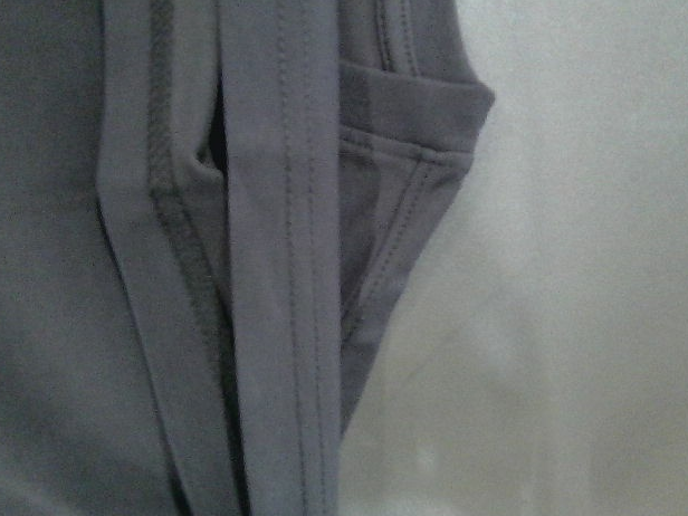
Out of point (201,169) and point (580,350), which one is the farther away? point (580,350)
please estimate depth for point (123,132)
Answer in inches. 5.2 in
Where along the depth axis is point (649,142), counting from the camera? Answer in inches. 6.2 in
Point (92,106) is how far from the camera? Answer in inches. 5.2 in
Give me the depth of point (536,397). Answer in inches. 6.1 in
